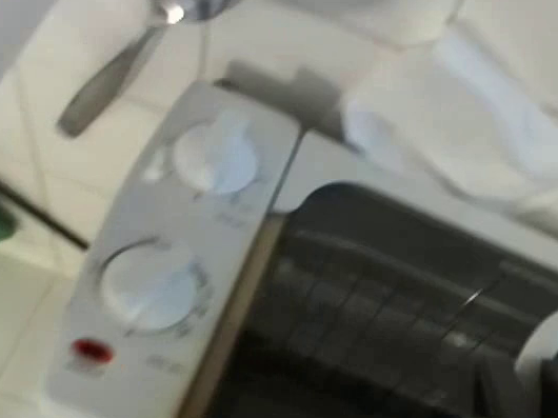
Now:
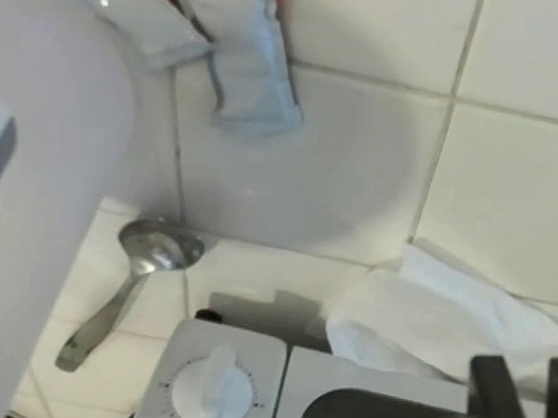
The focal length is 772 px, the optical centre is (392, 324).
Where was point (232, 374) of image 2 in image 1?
[238, 142]
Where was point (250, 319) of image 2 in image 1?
[266, 93]
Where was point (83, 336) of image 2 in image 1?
[87, 94]
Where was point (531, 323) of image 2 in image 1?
[557, 145]
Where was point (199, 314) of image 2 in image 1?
[214, 82]
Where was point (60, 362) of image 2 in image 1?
[60, 125]
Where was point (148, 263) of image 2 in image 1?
[170, 6]
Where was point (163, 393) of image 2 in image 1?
[164, 149]
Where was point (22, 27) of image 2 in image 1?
out of view
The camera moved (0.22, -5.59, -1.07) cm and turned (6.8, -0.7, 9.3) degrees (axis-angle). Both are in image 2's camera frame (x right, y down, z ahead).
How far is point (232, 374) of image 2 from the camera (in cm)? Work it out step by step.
In image 1: (238, 142)
Lens distortion: small
Without the rotation = (238, 142) rotated by (-6.8, 0.7, -9.3) degrees = (231, 262)
Disparity in y = 262 - 374 = -112 px
Pixels from centre = 262 - 324 = -62 px
Depth = (focal length * move down - pixels from centre * move ahead) / disparity = (772 * (-5.59) - (-62) * (-1.07)) / (-112) = (-4315.48 - 66.34) / (-112) = -4381.82 / (-112) = 39.1 cm
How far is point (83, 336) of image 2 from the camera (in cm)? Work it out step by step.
In image 1: (87, 94)
Lens distortion: small
Without the rotation = (87, 94) rotated by (-6.8, 0.7, -9.3) degrees = (80, 241)
Disparity in y = 241 - 336 = -95 px
Pixels from centre = 241 - 324 = -83 px
Depth = (focal length * move down - pixels from centre * move ahead) / disparity = (772 * (-5.59) - (-83) * (-1.07)) / (-95) = (-4315.48 - 88.81) / (-95) = -4404.29 / (-95) = 46.4 cm
